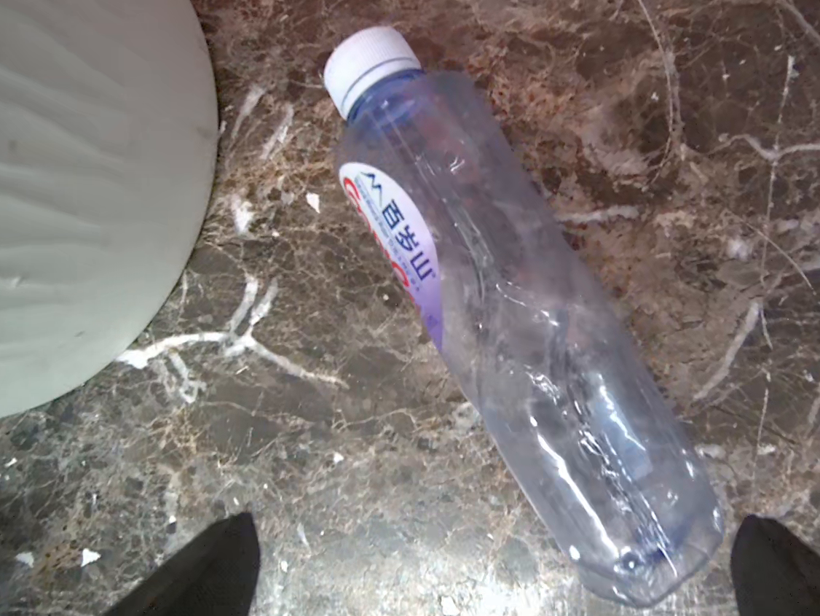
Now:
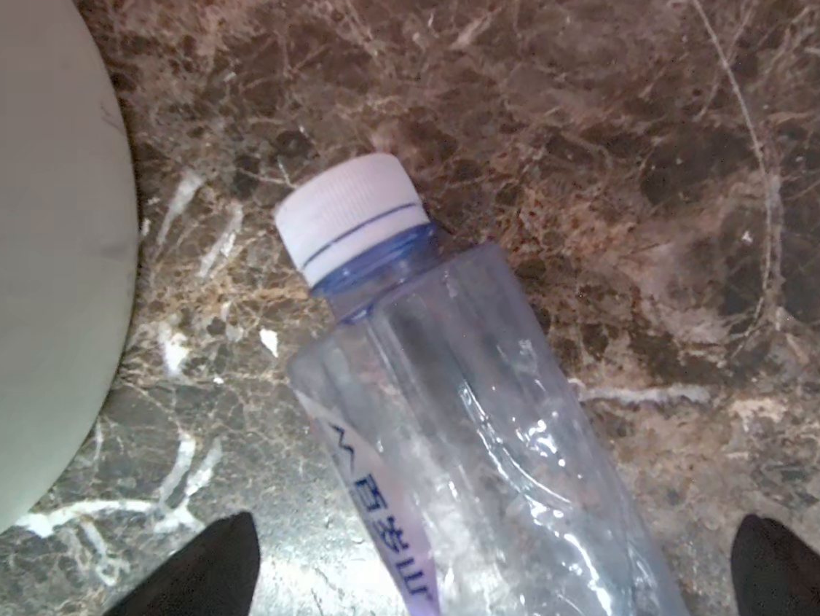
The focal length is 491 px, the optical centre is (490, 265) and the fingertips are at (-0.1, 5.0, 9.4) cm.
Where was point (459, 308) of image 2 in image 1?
[449, 97]
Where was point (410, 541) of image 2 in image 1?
[419, 239]
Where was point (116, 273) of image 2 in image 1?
[203, 150]
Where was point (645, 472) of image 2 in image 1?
[595, 274]
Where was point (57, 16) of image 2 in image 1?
out of view
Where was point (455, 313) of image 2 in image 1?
[445, 99]
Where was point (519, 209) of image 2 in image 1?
[491, 91]
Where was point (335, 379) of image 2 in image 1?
[367, 144]
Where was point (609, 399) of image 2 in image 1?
[565, 222]
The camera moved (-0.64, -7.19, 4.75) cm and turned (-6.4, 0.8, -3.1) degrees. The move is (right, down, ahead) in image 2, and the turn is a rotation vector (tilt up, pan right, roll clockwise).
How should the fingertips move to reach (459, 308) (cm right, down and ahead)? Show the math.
In image 1: (449, 97)
Lens distortion: small
With the camera's turn undone = (449, 97) rotated by (6.4, -0.8, 3.1) degrees = (451, 30)
Shift in y = 30 − 308 = -278 px
Pixels from centre = 30 − 265 = -235 px
Depth = (focal length × move down − pixels from centre × move ahead) ÷ shift = (491 × (-7.19) − (-235) × 4.75) ÷ (-278) = (-3530.29 − (-1116.25)) ÷ (-278) = -2414.04 ÷ (-278) = 8.7 cm
Right of the camera = (x − centre x) × depth ÷ focal length = (459 − 490) × 8.7 ÷ 491 = -0.5 cm
Down from the camera = (y − centre y) × depth ÷ focal length = (308 − 265) × 8.7 ÷ 491 = 0.8 cm
From the fingertips = (right, down, depth) − fingertips = (-0.5, 0.8, 8.7) − (-0.1, 5.0, 9.4) = (-0.4, -4.2, -0.7) cm
Between the fingers? no
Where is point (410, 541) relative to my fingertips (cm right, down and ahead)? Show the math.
In image 1: (419, 239)
Lens distortion: small
With the camera's turn undone = (419, 239) rotated by (6.4, -0.8, 3.1) degrees = (414, 179)
Shift in y = 179 − 541 = -362 px
Pixels from centre = 179 − 265 = -86 px
Depth = (focal length × move down − pixels from centre × move ahead) ÷ shift = (491 × (-7.19) − (-86) × 4.75) ÷ (-362) = (-3530.29 − (-408.5)) ÷ (-362) = -3121.79 ÷ (-362) = 8.6 cm
Right of the camera ≈ -1.4 cm
Down from the camera ≈ 4.5 cm
From the fingertips = (right, down, depth) − fingertips = (-1.4, 4.5, 8.6) − (-0.1, 5.0, 9.4) = (-1.3, -0.5, -0.8) cm
Between the fingers? yes
